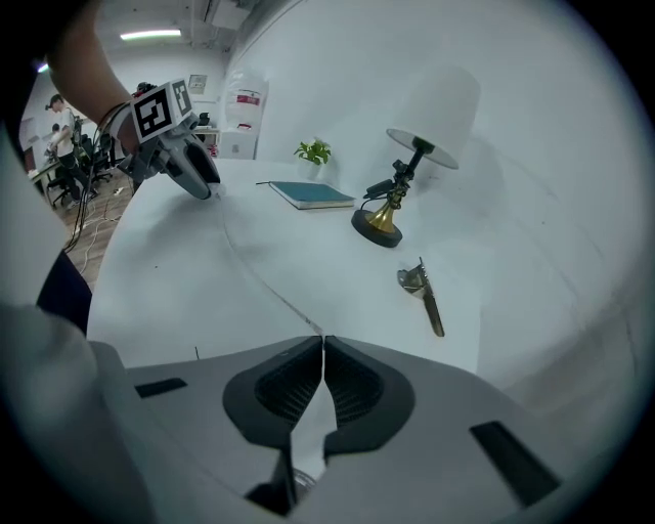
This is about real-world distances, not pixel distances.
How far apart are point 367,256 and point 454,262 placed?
10.31 inches

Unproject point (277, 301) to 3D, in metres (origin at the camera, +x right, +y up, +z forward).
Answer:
(-0.053, -0.043, 0.162)

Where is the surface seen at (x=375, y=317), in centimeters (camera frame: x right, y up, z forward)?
(6.2, -7.1, 18.6)

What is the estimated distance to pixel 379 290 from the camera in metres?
0.23

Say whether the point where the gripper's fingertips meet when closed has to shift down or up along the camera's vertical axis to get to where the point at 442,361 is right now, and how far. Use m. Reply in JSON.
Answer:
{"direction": "down", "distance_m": 0.082}

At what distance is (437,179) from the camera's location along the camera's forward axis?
0.32 meters

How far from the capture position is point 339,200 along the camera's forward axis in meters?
0.41

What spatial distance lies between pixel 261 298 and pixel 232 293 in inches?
1.25

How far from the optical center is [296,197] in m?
0.35

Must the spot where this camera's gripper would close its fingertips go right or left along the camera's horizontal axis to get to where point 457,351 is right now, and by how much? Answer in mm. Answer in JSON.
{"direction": "right", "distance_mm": 211}

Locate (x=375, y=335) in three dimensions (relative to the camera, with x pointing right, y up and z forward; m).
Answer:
(0.057, -0.085, 0.167)

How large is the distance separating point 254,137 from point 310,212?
1332 millimetres

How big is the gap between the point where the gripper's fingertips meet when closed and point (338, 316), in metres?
0.07

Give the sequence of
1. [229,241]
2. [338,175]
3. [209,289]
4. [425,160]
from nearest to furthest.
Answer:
[209,289] < [229,241] < [425,160] < [338,175]

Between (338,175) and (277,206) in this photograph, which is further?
(338,175)

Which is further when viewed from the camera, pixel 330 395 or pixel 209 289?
pixel 209 289

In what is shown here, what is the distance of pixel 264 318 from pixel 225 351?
0.155ft

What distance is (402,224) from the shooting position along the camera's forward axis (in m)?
0.42

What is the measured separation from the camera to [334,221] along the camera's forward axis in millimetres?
349

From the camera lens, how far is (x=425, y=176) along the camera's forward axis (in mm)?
342

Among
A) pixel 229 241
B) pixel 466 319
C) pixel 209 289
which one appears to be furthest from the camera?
pixel 466 319

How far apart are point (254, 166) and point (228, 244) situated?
495mm

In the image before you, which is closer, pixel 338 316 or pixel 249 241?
pixel 338 316

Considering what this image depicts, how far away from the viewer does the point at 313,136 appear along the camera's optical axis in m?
0.60

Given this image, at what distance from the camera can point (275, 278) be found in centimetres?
18.3

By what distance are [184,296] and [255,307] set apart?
7.8 cm

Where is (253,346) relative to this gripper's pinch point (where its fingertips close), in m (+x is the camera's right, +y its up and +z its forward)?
(-0.057, -0.022, 0.013)
